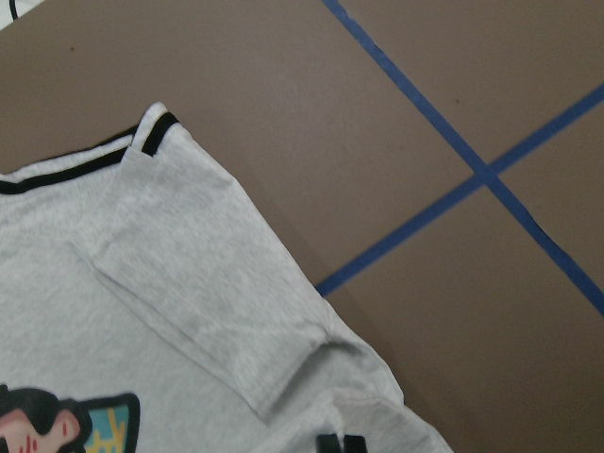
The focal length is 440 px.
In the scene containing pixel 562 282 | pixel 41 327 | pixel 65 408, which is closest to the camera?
pixel 562 282

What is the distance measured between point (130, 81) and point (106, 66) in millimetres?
34

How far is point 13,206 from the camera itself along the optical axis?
1.180ft

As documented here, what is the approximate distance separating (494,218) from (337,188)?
11.0 cm

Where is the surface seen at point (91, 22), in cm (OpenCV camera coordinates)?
(-20.4, -19.5, 41.8)

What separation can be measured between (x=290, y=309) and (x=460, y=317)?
110 mm

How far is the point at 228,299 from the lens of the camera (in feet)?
0.974

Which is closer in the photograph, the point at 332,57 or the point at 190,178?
the point at 190,178

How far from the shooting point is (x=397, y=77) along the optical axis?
341 millimetres

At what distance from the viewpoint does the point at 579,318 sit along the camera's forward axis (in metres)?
0.269

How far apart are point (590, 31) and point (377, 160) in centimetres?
18.7

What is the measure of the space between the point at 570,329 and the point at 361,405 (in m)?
0.140

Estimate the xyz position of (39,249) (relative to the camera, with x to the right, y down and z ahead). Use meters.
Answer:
(-0.210, 0.020, 0.347)

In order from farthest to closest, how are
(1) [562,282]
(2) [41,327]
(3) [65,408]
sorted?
(2) [41,327], (3) [65,408], (1) [562,282]

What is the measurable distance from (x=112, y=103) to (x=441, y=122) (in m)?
0.277

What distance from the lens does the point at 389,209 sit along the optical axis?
0.311 metres

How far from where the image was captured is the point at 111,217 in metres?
0.334

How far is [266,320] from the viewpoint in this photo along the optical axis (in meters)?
0.285

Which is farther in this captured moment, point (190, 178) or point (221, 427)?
point (190, 178)

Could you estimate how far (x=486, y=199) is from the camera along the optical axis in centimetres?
30.1

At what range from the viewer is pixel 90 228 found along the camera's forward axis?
33.7cm

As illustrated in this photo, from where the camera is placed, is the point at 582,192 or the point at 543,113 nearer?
the point at 582,192

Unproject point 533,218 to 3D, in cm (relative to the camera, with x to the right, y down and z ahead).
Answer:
(15.4, -0.4, 29.2)
